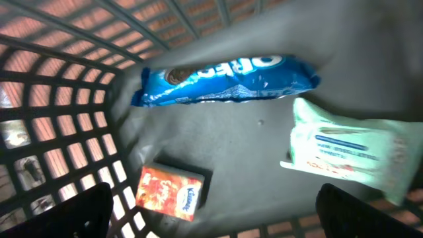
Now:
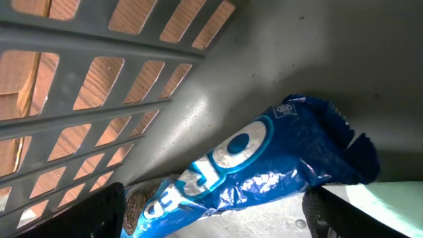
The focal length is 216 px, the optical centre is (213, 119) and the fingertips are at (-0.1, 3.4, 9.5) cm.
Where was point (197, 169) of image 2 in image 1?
[240, 62]
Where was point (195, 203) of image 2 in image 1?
[234, 76]
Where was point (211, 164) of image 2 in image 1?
[250, 62]
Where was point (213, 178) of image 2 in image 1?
[248, 68]
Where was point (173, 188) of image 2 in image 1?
[227, 63]
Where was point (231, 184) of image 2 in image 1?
[258, 74]
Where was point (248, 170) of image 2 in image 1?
[269, 70]
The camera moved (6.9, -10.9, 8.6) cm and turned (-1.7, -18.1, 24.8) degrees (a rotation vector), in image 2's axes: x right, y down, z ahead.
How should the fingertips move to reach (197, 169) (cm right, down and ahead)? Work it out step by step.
Match in image 1: (240, 62)
Lens distortion: small
Corrected for the turn = (240, 62) rotated by (1.7, 18.1, -24.8) degrees = (281, 29)
Disparity in y = 29 - 169 = -140 px
Pixels from centre = 29 - 119 = -90 px
Depth = (focal length * move down - pixels from centre * move ahead) / disparity = (216 * (-10.9) - (-90) * 8.6) / (-140) = (-2354.4 - (-774)) / (-140) = -1580.4 / (-140) = 11.3 cm
Right of the camera = (x - centre x) * depth / focal length = (197 - 213) * 11.3 / 216 = -0.8 cm
Down from the camera = (y - centre y) * depth / focal length = (169 - 119) * 11.3 / 216 = 2.6 cm
Offset = (right, down, depth) - fingertips = (-0.8, 2.6, 11.3) - (-0.1, 3.4, 9.5) = (-0.7, -0.8, 1.8) cm
Between the fingers? no
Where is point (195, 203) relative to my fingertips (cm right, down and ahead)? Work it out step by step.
Match in image 1: (234, 76)
Lens distortion: small
Corrected for the turn = (234, 76) rotated by (1.7, 18.1, -24.8) degrees = (282, 46)
Disparity in y = 46 - 203 = -157 px
Pixels from centre = 46 - 119 = -73 px
Depth = (focal length * move down - pixels from centre * move ahead) / disparity = (216 * (-10.9) - (-73) * 8.6) / (-157) = (-2354.4 - (-627.8)) / (-157) = -1726.6 / (-157) = 11.0 cm
Right of the camera = (x - centre x) * depth / focal length = (195 - 213) * 11.0 / 216 = -0.9 cm
Down from the camera = (y - centre y) * depth / focal length = (203 - 119) * 11.0 / 216 = 4.3 cm
Offset = (right, down, depth) - fingertips = (-0.9, 4.3, 11.0) - (-0.1, 3.4, 9.5) = (-0.8, 0.9, 1.5) cm
Between the fingers? maybe
